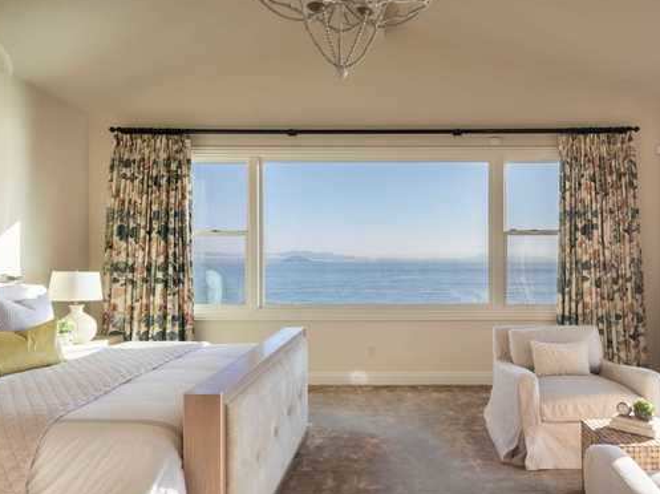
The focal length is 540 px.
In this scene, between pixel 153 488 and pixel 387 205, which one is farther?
pixel 387 205

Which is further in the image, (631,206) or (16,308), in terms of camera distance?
(631,206)

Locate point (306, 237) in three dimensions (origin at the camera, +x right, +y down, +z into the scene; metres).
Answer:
(-0.26, -0.10, 6.01)

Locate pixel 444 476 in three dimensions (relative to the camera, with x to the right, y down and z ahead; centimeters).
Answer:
(64, 129, 295)

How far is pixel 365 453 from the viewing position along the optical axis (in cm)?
331

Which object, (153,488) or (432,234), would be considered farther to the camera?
(432,234)

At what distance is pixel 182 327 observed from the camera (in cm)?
506

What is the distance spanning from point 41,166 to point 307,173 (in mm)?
2813

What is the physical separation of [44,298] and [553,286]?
172 inches

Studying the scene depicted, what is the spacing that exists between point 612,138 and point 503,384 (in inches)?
113

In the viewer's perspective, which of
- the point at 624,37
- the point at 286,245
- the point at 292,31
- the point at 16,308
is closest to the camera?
the point at 16,308

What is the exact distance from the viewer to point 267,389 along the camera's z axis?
2380 millimetres

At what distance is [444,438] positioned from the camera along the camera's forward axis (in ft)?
11.7

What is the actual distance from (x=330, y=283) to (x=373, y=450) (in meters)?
2.48

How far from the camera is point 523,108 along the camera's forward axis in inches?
204

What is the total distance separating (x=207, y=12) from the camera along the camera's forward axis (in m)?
4.24

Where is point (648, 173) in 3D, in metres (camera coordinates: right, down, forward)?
(2.99, -0.69, 5.04)

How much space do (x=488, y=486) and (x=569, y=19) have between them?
335 centimetres

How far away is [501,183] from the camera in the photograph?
17.2 feet

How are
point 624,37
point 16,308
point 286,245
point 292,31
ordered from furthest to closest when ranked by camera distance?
point 286,245 → point 292,31 → point 624,37 → point 16,308

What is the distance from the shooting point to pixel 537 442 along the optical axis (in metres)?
3.03

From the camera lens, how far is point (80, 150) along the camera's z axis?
5.20m

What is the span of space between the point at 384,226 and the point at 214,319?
83.5 inches
